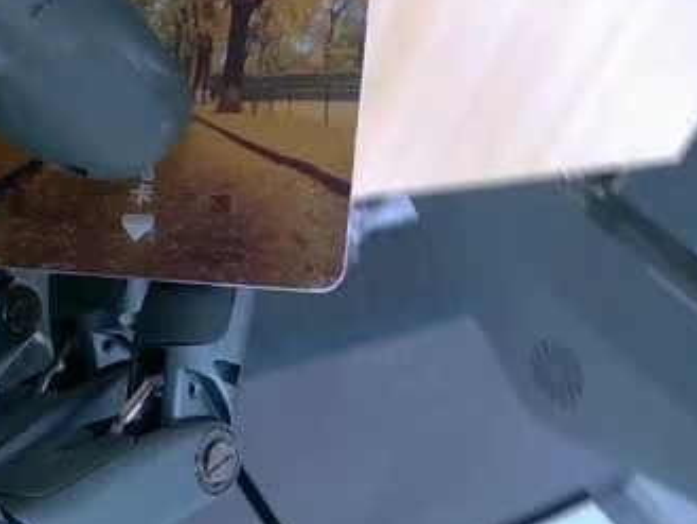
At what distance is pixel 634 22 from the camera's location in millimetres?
422

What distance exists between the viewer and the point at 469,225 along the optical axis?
149.4cm

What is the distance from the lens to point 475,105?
1.301 ft

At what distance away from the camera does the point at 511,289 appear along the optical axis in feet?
4.731

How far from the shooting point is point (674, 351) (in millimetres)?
1327

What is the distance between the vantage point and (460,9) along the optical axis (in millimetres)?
353

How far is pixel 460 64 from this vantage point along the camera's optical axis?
1.227 feet

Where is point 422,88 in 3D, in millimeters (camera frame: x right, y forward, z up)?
(27, 369, 68)

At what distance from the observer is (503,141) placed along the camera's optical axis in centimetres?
42.7

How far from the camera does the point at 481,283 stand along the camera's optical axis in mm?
1497
